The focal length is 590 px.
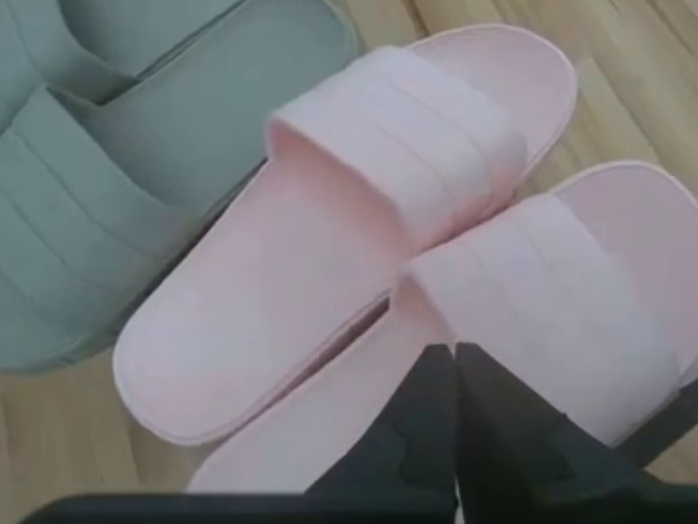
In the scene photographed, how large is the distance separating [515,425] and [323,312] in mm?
187

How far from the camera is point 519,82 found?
0.269 meters

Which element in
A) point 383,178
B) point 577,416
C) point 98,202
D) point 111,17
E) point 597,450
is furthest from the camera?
point 111,17

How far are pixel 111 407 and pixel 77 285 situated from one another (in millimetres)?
213

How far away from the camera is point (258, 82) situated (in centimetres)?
30.8

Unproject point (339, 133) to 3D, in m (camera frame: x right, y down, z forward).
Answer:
(-0.003, -0.053, 0.243)

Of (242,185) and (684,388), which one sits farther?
(242,185)

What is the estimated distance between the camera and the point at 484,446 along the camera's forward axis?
0.078 metres

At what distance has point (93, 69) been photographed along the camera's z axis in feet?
1.004

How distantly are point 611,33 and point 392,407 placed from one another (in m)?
0.482

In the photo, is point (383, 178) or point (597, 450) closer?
point (597, 450)

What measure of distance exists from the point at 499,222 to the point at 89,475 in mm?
370

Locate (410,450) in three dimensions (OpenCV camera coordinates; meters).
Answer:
(0.007, 0.021, 0.066)

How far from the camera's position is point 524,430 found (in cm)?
7.0

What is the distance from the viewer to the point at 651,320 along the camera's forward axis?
0.675ft

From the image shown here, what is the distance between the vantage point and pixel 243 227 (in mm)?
278

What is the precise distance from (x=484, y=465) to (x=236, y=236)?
21.5 cm

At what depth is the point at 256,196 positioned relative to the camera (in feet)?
0.922

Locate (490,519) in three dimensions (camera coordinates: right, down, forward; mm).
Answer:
(19, 34, 77)

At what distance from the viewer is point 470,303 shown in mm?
207

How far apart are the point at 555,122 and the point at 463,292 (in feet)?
0.348

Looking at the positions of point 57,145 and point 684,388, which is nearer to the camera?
point 684,388

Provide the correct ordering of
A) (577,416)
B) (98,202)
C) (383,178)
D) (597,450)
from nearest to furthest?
(597,450) → (577,416) → (383,178) → (98,202)
